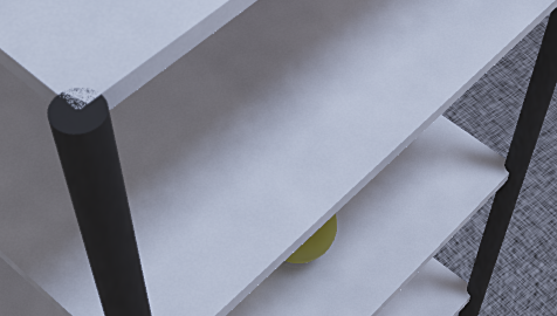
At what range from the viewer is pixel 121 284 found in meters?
0.289

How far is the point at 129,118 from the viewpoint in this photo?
0.421m

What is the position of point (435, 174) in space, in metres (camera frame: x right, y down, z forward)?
(0.089, 0.010, 0.583)

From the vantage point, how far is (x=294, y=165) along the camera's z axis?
408mm

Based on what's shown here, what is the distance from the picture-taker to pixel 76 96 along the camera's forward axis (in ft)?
0.788

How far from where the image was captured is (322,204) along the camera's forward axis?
397 millimetres

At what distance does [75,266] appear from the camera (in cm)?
38.1

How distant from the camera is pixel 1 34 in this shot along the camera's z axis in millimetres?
251

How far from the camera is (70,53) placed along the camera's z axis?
0.248 meters

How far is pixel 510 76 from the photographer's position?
1971mm
